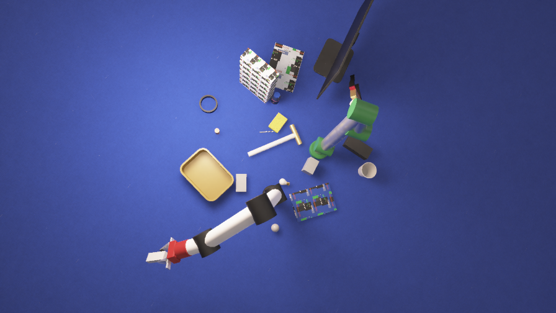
<question>I need to know which is nearer the camera, the surface at <347, 122> or the box at <310, 166>. Reply in plain English.</question>
<answer>When the surface at <347, 122> and the box at <310, 166> are compared by distance to the camera, the closer is the surface at <347, 122>.</answer>
<question>Say the depth of the hammer at <278, 141>. Reply in plain English.</question>
<answer>The camera sees the hammer at <278, 141> at a depth of 1.59 m.</answer>
<question>Is the camera closer to the surface at <521, 115> than to the surface at <319, 266>? True or false?</question>
<answer>False</answer>
<question>What is the distance between the camera and the bin at <206, 174>? Reply in plain English.</question>
<answer>Along the camera's viewing axis, the bin at <206, 174> is 1.55 m out.</answer>
